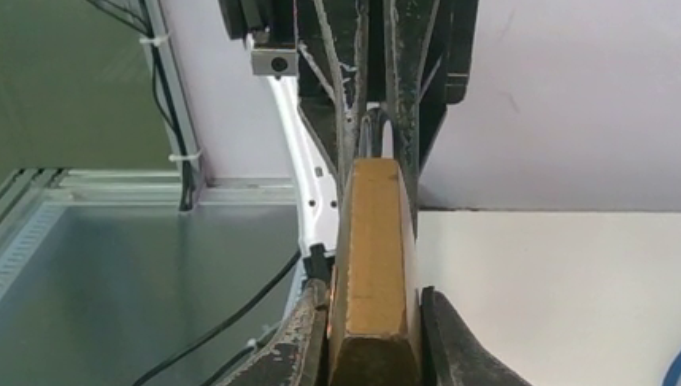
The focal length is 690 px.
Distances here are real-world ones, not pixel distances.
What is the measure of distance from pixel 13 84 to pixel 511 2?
99.6cm

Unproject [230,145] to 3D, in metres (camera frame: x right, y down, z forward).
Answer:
(-0.140, -0.060, 0.904)

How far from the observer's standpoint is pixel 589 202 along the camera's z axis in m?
0.90

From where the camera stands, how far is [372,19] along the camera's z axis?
194mm

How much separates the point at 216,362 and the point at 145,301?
0.14 m

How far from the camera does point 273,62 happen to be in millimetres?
249

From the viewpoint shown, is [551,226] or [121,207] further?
[121,207]

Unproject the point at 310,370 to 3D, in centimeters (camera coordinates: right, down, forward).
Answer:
(-0.4, 2.6, 10.1)

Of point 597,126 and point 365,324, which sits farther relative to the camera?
point 597,126

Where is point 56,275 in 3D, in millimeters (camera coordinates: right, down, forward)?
(-331, 98, 820)

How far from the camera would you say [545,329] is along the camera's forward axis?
2.217 feet

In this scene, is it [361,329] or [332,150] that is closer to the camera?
[361,329]

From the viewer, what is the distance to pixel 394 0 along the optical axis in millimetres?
189

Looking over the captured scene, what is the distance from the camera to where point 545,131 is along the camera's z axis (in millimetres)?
849

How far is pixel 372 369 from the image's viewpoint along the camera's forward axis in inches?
4.23

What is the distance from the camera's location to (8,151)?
1.44 metres

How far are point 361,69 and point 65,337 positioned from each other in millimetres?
649

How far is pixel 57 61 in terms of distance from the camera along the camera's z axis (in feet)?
4.32

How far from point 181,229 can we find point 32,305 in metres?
0.19

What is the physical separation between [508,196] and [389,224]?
2.667 ft

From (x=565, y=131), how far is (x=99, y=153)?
2.176ft

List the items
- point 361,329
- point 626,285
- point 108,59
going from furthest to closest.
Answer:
point 108,59, point 626,285, point 361,329

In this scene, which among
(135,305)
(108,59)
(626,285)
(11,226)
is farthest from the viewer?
(108,59)
